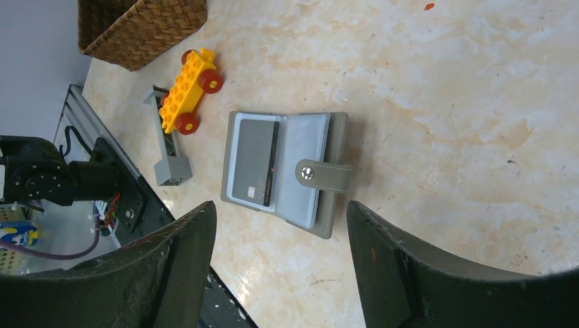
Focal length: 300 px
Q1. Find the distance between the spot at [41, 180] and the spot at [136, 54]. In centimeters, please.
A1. 21.4cm

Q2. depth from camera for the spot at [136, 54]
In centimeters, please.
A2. 42.9cm

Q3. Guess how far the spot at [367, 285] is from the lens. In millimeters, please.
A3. 112mm

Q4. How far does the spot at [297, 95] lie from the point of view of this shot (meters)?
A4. 0.295m

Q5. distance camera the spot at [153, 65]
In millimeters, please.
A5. 455mm

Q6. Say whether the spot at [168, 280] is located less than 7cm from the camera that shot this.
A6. no

